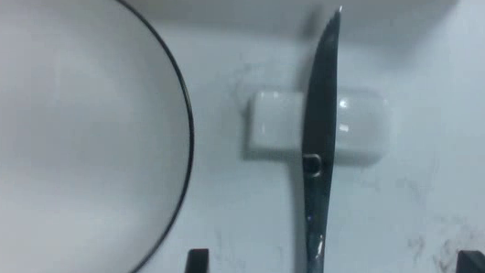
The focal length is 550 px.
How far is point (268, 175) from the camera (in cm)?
30.1
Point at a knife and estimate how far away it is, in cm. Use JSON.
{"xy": [320, 103], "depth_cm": 29.2}
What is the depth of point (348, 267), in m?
0.298
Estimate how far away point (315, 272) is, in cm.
29.2
